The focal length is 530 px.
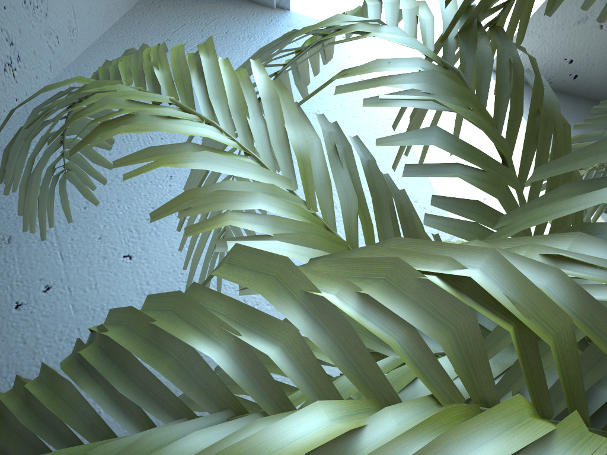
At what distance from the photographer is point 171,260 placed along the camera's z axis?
97 cm

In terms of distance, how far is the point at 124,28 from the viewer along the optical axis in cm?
146

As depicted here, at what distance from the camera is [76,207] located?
3.31ft

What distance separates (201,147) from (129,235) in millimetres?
707

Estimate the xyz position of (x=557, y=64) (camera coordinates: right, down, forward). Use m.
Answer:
(0.75, -0.48, 1.56)

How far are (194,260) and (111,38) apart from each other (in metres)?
0.93

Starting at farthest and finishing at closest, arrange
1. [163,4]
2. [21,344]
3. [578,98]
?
1. [578,98]
2. [163,4]
3. [21,344]

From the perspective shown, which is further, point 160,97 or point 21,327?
point 21,327

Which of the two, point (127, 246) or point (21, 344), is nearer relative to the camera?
point (21, 344)

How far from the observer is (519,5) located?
1.34 ft

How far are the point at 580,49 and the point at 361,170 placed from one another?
2.48ft

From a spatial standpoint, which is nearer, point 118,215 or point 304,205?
point 304,205

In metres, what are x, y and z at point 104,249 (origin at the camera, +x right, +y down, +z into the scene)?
(-0.36, 0.04, 0.96)

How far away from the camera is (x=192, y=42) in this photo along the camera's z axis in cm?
148

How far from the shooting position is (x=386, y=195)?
359 millimetres

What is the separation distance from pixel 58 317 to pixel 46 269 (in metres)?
0.10

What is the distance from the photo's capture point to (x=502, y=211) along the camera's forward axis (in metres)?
1.24

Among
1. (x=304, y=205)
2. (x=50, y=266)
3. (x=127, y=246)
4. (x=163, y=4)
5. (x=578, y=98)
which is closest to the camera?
(x=304, y=205)

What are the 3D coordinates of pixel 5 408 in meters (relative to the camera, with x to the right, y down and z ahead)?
(-0.11, 0.07, 0.19)

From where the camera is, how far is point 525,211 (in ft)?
0.81

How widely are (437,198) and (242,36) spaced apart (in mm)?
1368

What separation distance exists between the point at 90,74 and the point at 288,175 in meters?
1.13

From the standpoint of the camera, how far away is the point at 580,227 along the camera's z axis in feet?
0.68
